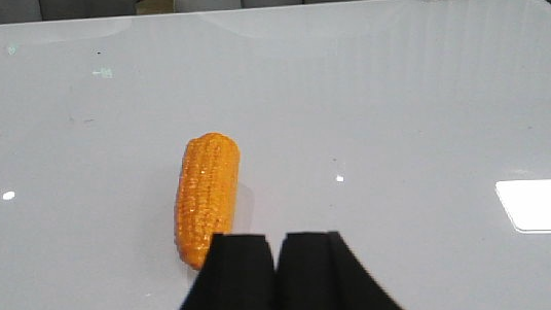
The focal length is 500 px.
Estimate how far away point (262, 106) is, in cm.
55.7
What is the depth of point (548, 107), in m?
0.505
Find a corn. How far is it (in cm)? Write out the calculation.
Location: (206, 197)
Endpoints: (177, 197), (234, 204)
Apparent size = sqrt((234 - 177)^2 + (204 - 197)^2) = 57 px
Real size: about 4.2 cm
Depth = focal length * real size / apparent size = 500 * 4.2 / 57 = 36.8 cm
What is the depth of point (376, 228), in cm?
37.2
